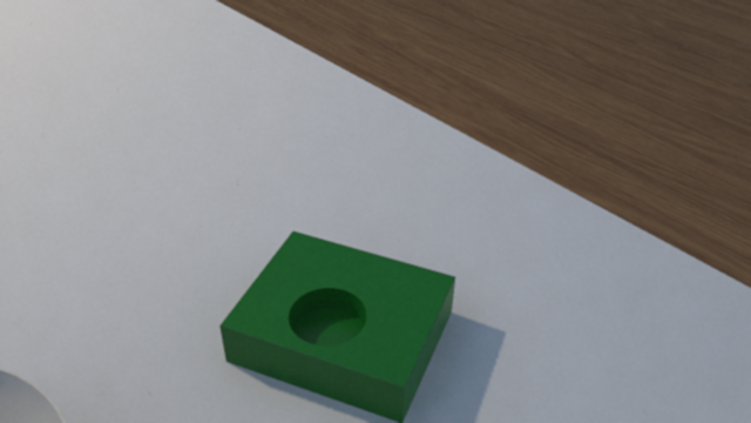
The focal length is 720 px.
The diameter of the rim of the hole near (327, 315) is 0.05 m.
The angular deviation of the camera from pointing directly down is 51 deg.
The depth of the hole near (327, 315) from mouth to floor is 0.02 m.
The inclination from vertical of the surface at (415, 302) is 90 deg.
